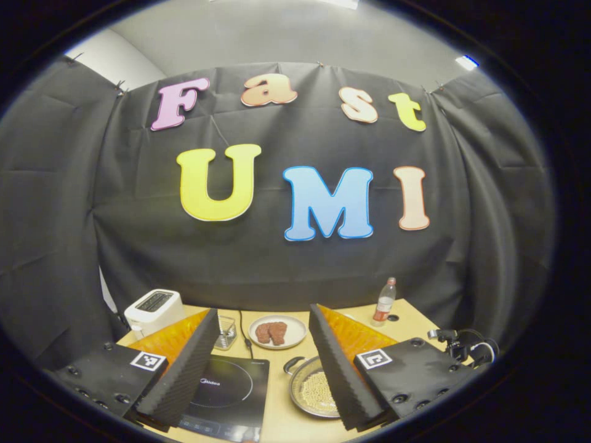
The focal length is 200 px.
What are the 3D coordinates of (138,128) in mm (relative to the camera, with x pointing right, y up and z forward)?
(-763, 559, 652)

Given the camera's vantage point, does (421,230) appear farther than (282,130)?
Yes

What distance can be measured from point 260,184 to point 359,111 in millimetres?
661

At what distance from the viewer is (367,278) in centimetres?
83.8

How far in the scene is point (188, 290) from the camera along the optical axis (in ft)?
2.521

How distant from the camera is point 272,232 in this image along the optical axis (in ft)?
2.583

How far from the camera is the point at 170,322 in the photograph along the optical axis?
49.8 centimetres

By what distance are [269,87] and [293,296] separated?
113.1 centimetres

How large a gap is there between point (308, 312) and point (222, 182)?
0.756 metres

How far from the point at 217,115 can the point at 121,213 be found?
701 millimetres

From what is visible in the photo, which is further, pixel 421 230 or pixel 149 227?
pixel 421 230

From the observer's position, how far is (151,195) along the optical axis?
2.270 feet

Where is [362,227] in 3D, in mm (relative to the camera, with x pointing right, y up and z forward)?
(295, -31, 828)

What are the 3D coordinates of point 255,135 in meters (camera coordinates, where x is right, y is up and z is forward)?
(-0.155, 0.422, 0.755)

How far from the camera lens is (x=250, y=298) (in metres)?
0.810

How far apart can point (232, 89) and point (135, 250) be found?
1017 mm

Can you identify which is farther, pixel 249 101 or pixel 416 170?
pixel 416 170

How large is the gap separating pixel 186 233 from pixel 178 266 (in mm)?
187

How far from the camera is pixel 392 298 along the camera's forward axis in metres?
0.650

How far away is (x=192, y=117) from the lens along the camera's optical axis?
27.78 inches

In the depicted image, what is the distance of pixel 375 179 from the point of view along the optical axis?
81.5 centimetres
